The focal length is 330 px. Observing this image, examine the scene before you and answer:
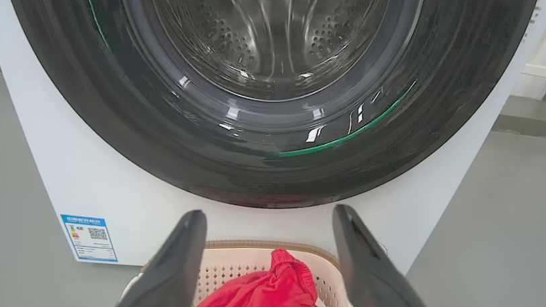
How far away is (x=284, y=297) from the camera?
1.135 ft

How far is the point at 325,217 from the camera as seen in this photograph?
0.469m

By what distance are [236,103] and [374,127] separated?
0.160 meters

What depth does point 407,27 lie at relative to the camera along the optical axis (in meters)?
0.315

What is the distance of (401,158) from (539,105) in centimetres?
120.0

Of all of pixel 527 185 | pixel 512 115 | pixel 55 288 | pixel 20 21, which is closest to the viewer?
pixel 20 21

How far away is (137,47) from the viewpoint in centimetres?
34.0

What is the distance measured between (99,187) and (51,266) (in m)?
0.231

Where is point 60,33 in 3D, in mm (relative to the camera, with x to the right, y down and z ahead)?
(-192, -109, 295)

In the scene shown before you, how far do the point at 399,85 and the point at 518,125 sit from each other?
1.076 metres

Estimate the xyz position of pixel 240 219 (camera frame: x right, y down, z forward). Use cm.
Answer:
(-4.6, 9.5, 46.8)

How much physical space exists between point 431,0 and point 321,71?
12.5 cm

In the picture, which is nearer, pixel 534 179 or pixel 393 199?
pixel 393 199

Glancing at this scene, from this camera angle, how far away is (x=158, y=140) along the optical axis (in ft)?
1.184

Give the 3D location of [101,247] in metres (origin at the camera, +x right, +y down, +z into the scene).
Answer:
(-0.264, 0.145, 0.501)

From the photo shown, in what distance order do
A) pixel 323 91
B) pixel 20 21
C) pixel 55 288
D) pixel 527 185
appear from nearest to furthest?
1. pixel 20 21
2. pixel 323 91
3. pixel 55 288
4. pixel 527 185

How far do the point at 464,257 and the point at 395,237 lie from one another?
25.3 centimetres

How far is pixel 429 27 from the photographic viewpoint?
0.305 m

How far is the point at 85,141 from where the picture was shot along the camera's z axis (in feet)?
1.272

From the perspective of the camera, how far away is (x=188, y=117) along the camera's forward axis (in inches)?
14.42

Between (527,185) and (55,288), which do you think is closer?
(55,288)

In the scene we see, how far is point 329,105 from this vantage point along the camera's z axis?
0.381m
